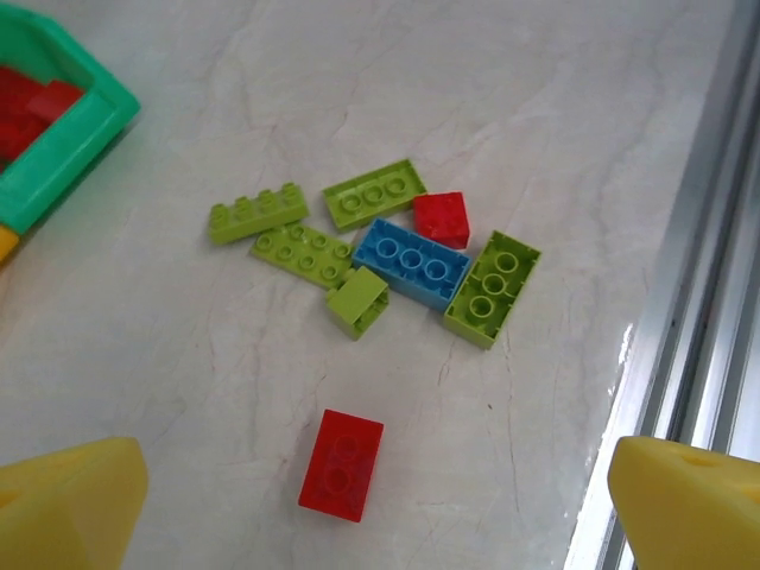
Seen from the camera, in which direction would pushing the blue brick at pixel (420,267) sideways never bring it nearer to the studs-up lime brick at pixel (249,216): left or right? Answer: right
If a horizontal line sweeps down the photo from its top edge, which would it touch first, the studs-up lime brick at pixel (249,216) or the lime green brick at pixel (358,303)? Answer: the studs-up lime brick
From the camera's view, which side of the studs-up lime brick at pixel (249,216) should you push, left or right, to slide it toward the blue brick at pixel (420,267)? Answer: left
